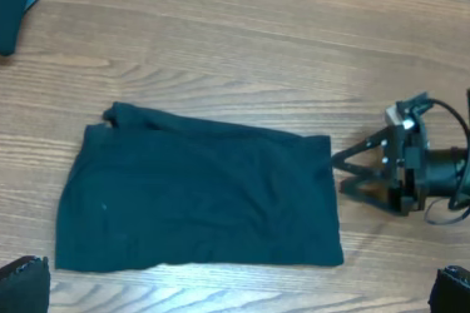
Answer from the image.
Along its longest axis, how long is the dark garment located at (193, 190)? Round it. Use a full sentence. From one end to the other, the dark garment located at (193, 190) is roughly 33 cm.
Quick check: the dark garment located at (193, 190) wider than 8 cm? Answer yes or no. yes
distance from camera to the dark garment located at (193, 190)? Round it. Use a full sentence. The range from the camera to the dark garment located at (193, 190) is 50 cm.
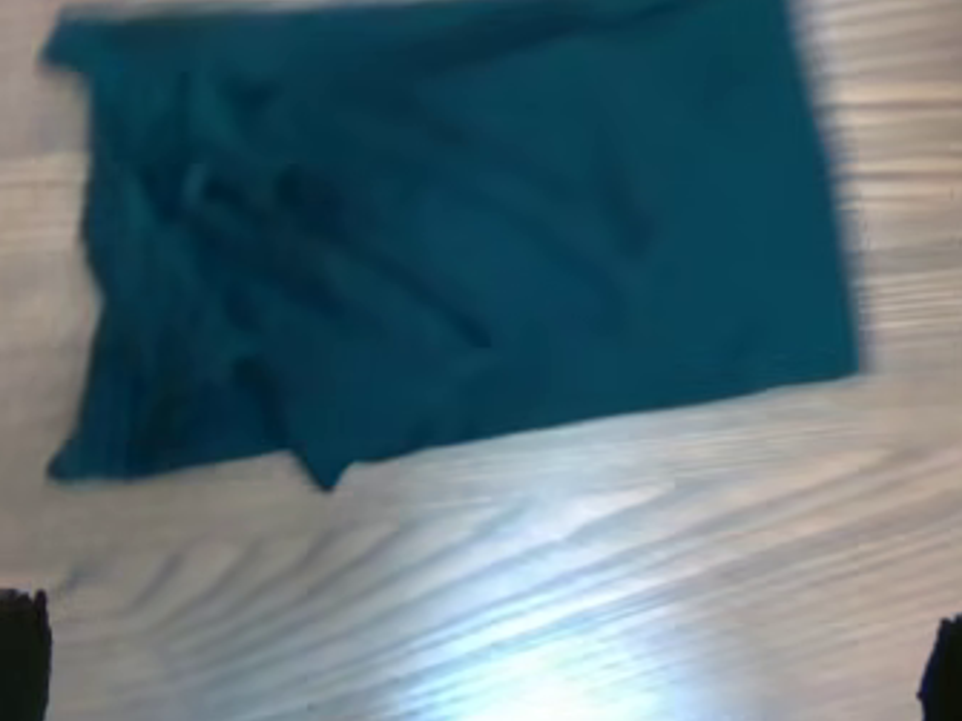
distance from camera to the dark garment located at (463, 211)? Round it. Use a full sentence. The range from the camera to the dark garment located at (463, 211) is 38 cm.
